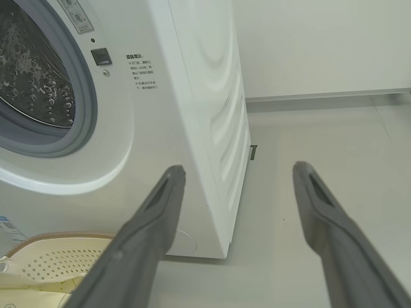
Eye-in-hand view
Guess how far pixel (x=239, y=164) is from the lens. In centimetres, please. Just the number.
72.3
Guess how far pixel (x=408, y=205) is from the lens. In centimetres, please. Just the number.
60.5
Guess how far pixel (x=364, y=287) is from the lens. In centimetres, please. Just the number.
6.7
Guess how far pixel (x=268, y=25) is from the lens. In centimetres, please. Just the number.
84.1
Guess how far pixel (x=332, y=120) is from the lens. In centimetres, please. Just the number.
93.3
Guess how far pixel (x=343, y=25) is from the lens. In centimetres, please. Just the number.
79.1
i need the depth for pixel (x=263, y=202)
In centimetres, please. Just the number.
71.8
